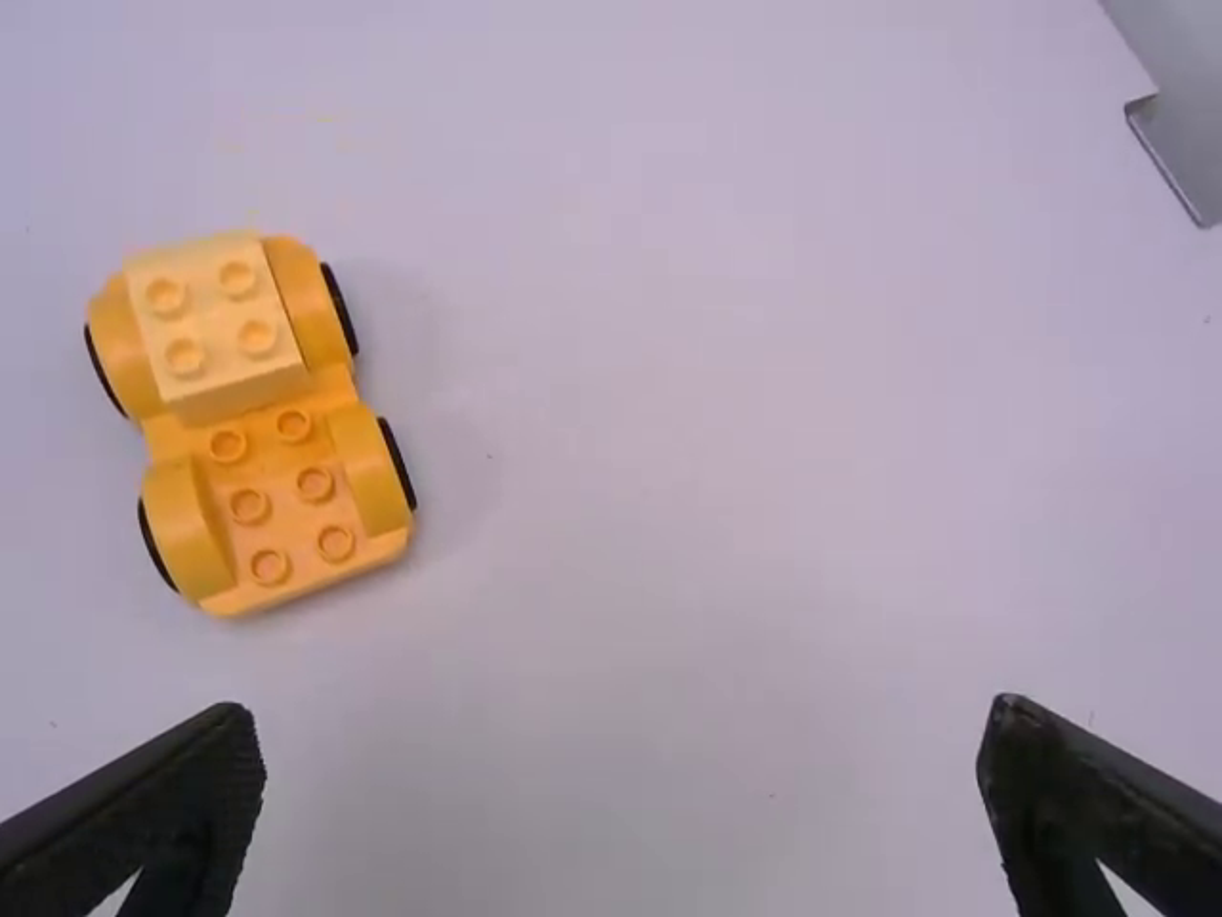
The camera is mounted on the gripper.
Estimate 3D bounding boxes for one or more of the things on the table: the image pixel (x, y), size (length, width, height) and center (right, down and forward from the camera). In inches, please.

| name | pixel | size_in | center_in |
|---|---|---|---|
| yellow toy car | [270, 480] | [3.4, 2.3, 1.7] | [-3.4, -0.3, 7.4] |

